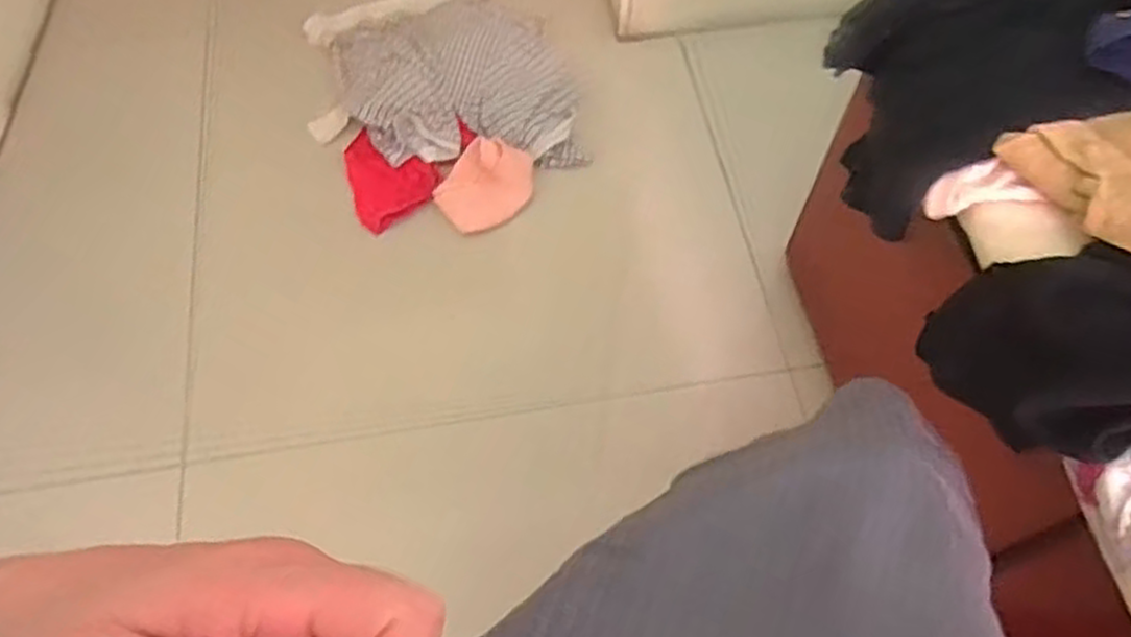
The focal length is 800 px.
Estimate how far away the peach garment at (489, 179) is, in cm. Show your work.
Endpoints: (516, 148), (456, 230)
True size: about 15.0 cm
Size in pixels = sqrt((516 - 456)^2 + (230 - 148)^2) = 102 px
Depth = focal length * true size / size in pixels = 800 * 15.0 / 102 = 117.6 cm
